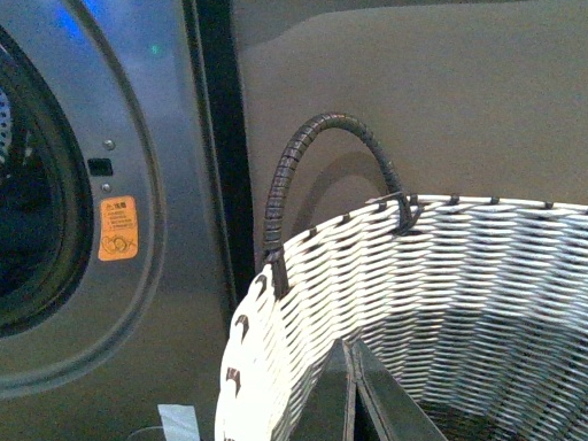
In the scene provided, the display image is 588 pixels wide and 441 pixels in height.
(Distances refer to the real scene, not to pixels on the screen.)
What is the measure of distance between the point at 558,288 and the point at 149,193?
39.2 cm

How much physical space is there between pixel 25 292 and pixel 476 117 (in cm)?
46.7

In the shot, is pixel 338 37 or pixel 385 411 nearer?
pixel 385 411

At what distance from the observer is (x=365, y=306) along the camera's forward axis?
42.2 cm

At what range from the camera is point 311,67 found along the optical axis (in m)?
0.367

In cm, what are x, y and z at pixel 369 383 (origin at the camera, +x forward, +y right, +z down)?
(8.1, 1.4, 3.0)

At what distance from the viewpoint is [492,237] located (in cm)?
41.7

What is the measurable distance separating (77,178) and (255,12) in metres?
0.208

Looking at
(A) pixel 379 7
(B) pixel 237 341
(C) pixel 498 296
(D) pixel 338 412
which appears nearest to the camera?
(D) pixel 338 412

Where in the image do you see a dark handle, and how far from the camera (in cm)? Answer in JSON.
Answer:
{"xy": [332, 121], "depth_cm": 33.8}

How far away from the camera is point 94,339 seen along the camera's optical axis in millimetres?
486

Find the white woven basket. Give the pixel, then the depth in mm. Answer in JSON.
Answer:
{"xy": [472, 300], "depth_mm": 449}

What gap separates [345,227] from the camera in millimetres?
365

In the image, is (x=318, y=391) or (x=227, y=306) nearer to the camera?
(x=318, y=391)

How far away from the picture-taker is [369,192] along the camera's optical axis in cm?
41.7

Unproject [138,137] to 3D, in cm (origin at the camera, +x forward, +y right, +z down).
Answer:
(38.1, -12.8, -6.8)

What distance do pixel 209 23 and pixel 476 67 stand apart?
207 millimetres

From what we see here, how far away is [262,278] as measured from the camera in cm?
29.0

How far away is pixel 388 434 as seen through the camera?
2.73 inches
